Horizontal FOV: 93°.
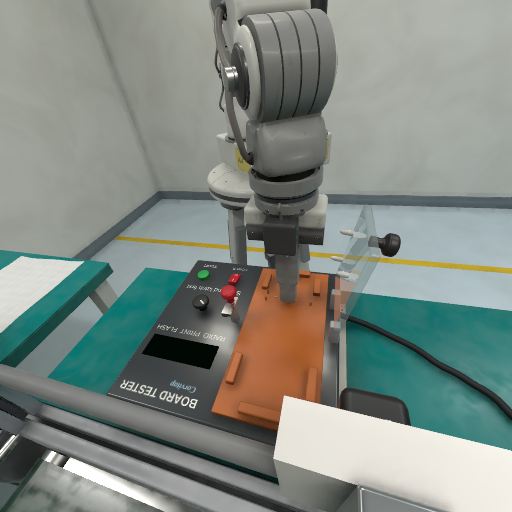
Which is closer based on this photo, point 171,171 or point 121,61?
point 121,61

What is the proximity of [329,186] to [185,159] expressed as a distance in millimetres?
1354

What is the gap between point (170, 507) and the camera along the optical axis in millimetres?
270

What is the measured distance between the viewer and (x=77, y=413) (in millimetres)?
308

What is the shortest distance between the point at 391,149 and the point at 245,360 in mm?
2054

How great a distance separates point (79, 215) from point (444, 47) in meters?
2.60

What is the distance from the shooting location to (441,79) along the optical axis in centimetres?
150.7

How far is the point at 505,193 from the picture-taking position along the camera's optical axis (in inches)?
70.75

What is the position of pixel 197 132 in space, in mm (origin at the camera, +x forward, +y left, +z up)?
(2114, 507, 1071)

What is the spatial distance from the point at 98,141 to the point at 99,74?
496mm

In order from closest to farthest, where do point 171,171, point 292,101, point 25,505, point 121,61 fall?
1. point 292,101
2. point 25,505
3. point 121,61
4. point 171,171

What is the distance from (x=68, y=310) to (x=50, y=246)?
1.55 meters

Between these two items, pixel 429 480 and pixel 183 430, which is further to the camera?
pixel 183 430

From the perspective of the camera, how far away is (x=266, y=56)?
0.15 meters

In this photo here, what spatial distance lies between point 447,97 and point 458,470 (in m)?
2.15

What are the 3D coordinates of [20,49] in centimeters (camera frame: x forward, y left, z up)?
(139.3, 134.6, 118.0)

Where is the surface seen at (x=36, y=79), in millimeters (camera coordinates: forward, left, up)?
(1479, 1332, 1071)

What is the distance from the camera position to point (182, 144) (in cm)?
222.0

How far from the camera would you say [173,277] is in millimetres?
491

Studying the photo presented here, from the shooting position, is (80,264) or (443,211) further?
(443,211)

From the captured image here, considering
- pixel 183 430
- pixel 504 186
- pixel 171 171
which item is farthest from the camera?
pixel 171 171

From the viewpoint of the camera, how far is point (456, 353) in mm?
317

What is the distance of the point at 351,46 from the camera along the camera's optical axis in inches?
59.85
